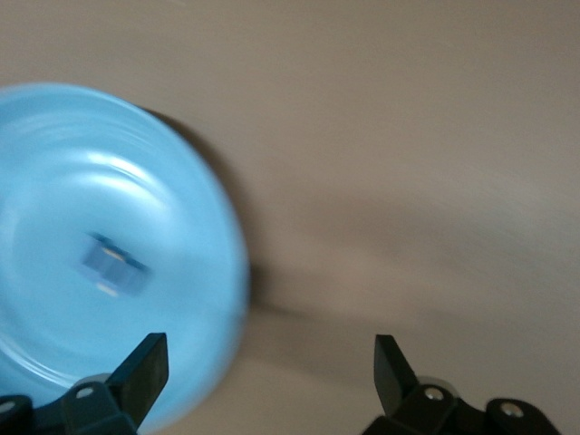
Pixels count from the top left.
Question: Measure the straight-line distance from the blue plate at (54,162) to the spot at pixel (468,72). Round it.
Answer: 24 centimetres.

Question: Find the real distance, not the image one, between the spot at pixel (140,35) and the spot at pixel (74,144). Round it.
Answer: 7 centimetres.

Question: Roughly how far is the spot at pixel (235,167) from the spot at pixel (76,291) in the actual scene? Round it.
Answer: 13 centimetres.

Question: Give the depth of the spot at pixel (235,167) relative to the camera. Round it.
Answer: 21 centimetres.

